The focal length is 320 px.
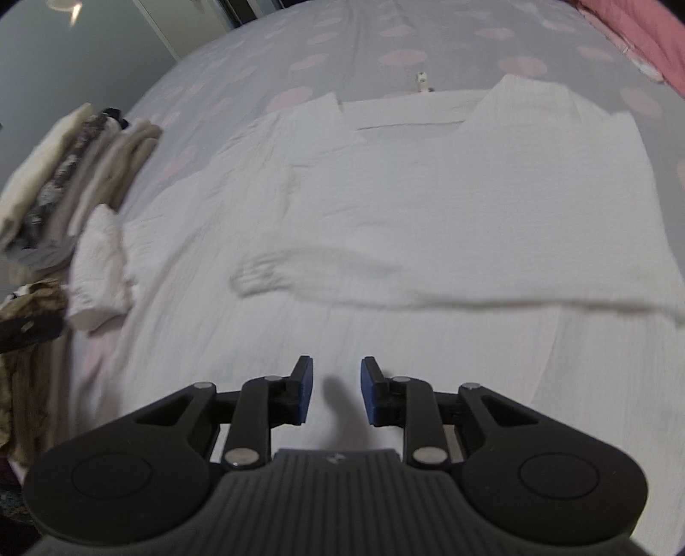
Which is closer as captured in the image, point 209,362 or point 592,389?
point 592,389

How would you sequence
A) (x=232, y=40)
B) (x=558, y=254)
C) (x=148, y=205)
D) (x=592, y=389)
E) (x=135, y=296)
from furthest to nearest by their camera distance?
(x=232, y=40) > (x=148, y=205) > (x=135, y=296) > (x=558, y=254) > (x=592, y=389)

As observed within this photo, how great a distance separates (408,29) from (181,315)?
1.924 feet

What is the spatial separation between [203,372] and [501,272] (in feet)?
0.68

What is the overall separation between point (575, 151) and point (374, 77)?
277 mm

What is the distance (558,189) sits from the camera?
177 mm

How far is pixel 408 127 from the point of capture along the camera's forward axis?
26.1cm

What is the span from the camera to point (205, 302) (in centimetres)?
23.7

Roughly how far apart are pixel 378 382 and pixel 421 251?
0.378ft

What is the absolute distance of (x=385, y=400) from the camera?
0.310ft

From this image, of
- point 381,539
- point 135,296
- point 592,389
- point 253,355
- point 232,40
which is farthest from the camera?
point 232,40

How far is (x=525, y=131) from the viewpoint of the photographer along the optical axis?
0.21 m

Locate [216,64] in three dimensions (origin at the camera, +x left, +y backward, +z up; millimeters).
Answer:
(348, -683, 627)

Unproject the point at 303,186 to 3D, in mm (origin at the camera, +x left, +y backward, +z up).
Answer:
(31, -260, 87)

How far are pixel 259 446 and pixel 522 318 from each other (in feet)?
0.49

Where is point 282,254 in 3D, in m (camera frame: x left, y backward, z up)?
(0.042, -0.231, 0.025)

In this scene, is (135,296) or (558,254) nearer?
(558,254)

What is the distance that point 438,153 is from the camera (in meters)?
0.23

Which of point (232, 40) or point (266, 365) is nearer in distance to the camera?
point (266, 365)

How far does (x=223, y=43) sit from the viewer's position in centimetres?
86.8

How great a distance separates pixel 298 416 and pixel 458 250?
14.1 cm

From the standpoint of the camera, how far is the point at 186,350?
22.1cm

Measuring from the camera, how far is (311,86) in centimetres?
38.7
